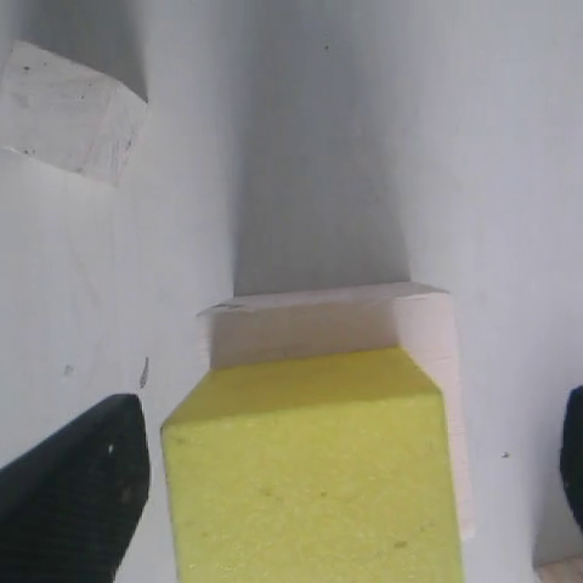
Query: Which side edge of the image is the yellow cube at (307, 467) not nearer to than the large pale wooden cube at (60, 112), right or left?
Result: left
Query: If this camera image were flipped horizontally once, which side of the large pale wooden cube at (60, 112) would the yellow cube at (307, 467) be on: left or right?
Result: left
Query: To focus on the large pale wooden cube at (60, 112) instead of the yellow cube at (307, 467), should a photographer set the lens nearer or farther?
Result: farther
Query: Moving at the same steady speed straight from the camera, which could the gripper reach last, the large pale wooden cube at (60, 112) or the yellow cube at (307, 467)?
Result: the large pale wooden cube
